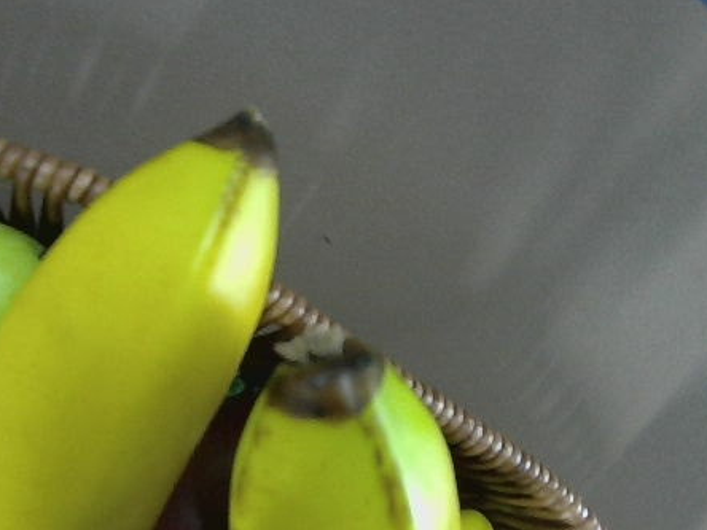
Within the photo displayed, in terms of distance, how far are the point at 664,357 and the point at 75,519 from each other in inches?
7.16

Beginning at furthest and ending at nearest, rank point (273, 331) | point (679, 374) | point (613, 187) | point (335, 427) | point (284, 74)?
1. point (679, 374)
2. point (613, 187)
3. point (284, 74)
4. point (273, 331)
5. point (335, 427)

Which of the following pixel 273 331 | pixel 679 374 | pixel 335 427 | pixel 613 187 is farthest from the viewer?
pixel 679 374

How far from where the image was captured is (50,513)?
98 mm

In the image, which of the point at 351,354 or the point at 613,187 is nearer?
the point at 351,354

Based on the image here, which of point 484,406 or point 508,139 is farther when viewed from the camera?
point 484,406

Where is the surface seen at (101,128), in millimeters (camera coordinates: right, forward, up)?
(-61, 172, 33)

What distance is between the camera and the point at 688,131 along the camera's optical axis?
0.666ft

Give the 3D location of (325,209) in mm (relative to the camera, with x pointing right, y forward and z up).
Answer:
(-7, 190, 14)

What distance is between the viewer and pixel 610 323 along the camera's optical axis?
21.9 cm

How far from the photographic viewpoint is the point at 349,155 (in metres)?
0.19

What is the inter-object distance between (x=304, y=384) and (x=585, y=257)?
126mm

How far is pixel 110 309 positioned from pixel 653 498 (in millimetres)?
205

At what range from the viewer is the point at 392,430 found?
0.347 ft

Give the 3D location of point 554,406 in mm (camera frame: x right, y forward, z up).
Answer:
(59, 225, -42)

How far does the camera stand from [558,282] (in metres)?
0.21

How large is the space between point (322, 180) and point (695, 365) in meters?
0.13

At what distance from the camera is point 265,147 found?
0.382ft

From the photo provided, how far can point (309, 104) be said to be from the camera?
7.09 inches

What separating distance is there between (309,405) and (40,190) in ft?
0.22

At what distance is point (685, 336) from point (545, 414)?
0.154ft

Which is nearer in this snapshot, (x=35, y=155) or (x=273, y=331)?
(x=35, y=155)

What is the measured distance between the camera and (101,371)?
9.8 centimetres
